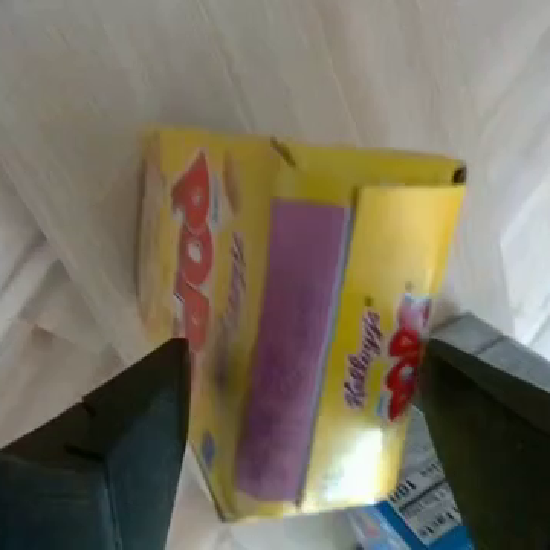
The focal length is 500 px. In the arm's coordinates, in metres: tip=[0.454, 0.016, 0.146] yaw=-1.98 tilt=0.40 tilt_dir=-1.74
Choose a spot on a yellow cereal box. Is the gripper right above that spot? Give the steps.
Yellow cereal box: at (295, 312)
Spot straight below the gripper: (307, 363)
Offset right in the picture ≈ -0.012 m
Offset up in the picture ≈ 0.019 m
Picture right, in the arm's axes = (cos(yaw), sin(yaw)) = (cos(-1.98), sin(-1.98)) = (-0.398, -0.917)
Picture up, in the arm's axes = (-sin(yaw), cos(yaw)) = (0.917, -0.398)
Move = offset right × picture right + offset up × picture up = -0.012 × (-0.398, -0.917) + 0.019 × (0.917, -0.398) = (0.022, 0.003) m
New position = tip + move = (0.454, 0.016) + (0.022, 0.003) = (0.476, 0.019) m
Length of the move = √(0.022² + 0.003²) = 0.022 m
Lined up (within 0.02 m)? 0.022 ≥ 0.02, so no
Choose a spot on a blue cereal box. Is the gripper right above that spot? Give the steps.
Blue cereal box: at (430, 500)
Spot straight below the gripper: (307, 363)
Offset right in the picture ≈ 0.063 m
Offset up in the picture ≈ -0.073 m
Picture right, in the arm's axes = (cos(yaw), sin(yaw)) = (cos(-1.98), sin(-1.98)) = (-0.398, -0.917)
Picture up, in the arm's axes = (-sin(yaw), cos(yaw)) = (0.917, -0.398)
Move = offset right × picture right + offset up × picture up = 0.063 × (-0.398, -0.917) + (-0.073) × (0.917, -0.398) = (-0.092, -0.029) m
New position = tip + move = (0.454, 0.016) + (-0.092, -0.029) = (0.362, -0.013) m
Length of the move = √((-0.092)² + (-0.029)²) = 0.096 m
Lined up (within 0.02 m)? 0.096 ≥ 0.02, so no
